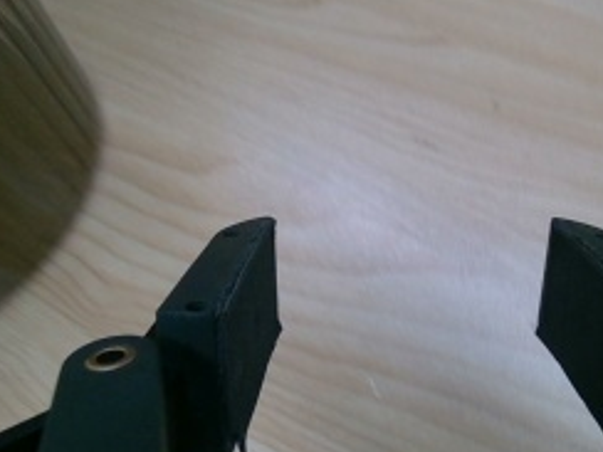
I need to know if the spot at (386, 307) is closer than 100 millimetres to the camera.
No.
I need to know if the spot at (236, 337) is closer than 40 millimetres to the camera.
No.
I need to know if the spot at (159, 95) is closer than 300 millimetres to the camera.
Yes.
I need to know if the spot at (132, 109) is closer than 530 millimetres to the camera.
Yes.
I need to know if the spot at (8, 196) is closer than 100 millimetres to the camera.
No.
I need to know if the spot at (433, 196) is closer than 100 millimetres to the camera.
No.
